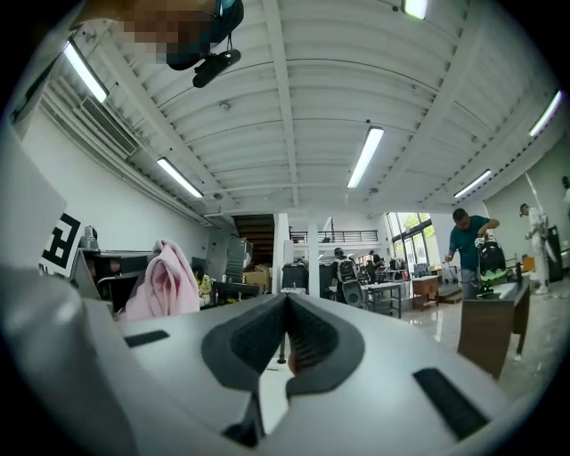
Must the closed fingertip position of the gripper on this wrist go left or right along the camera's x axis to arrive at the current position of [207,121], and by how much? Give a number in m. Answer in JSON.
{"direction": "left", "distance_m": 1.087}

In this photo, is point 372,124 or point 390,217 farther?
point 390,217

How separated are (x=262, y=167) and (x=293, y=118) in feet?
3.603

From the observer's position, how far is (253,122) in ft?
4.938

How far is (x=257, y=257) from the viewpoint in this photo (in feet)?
15.926

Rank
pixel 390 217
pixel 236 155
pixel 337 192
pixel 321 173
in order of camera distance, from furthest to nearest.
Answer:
pixel 390 217 > pixel 337 192 > pixel 321 173 > pixel 236 155

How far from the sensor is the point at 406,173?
7.038 feet

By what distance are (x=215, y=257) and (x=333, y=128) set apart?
5147 mm

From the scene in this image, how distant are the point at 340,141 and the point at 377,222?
606.1cm

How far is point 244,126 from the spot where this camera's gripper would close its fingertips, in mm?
2145

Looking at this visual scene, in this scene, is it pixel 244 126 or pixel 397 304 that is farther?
pixel 397 304

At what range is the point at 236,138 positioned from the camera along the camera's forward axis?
1734 mm

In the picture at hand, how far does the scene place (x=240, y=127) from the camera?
156.5 cm

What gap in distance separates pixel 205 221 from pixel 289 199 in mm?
2848

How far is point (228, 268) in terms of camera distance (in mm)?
3344

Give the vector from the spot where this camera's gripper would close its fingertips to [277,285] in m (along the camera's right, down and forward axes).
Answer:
(-0.250, 1.364, 3.123)

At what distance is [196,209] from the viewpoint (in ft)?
12.091

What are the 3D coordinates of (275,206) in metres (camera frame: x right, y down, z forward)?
(-0.310, -0.590, 3.434)

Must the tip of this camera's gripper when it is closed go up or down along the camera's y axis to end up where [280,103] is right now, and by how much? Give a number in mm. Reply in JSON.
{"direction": "up", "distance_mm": 1417}

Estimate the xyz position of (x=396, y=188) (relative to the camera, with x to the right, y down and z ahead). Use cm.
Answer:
(263.4, -98.4, 266.5)

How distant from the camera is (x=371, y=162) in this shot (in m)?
2.062

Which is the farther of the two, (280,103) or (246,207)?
(246,207)

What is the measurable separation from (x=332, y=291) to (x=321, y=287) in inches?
12.45

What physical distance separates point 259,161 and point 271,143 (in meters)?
0.449

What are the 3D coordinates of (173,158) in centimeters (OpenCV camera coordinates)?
(-214.8, -131.7, 190.9)

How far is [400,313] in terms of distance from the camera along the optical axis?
2.178 m

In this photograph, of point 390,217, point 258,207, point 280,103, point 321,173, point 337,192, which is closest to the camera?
point 280,103
